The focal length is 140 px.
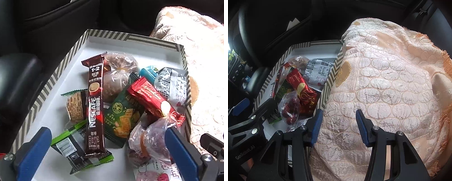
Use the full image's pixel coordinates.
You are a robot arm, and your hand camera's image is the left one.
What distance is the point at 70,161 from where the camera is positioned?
5.61 inches

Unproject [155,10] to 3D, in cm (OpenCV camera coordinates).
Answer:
(22.9, -41.6, 59.7)

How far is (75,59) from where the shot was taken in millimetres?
280

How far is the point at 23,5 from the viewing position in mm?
185

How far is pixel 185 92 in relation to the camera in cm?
19.3

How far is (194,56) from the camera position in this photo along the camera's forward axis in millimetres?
269

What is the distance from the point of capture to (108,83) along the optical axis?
0.193 m

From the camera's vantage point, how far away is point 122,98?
0.593 ft

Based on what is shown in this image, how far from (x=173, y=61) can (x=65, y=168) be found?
286 mm

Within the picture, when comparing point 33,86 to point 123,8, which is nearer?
point 33,86

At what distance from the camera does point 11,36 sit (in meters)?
0.220

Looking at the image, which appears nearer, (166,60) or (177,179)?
(177,179)

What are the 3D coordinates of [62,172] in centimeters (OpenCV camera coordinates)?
(-6.7, 11.3, 15.6)

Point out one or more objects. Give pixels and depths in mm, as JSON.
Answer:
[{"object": "white strawberry-print packet", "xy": [158, 180], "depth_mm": 126}, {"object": "green-edged dark wafer packet", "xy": [76, 151], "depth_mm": 149}, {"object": "grey-white printed packet", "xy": [172, 82], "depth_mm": 191}, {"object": "green cracker pouch", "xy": [122, 118], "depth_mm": 180}, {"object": "striped tray", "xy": [55, 78], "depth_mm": 224}, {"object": "red foil bar", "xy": [154, 102], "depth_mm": 168}]

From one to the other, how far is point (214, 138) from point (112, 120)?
13.1cm

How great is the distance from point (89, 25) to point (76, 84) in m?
0.302

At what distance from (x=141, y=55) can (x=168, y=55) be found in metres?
0.063

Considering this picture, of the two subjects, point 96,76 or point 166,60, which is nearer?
point 96,76
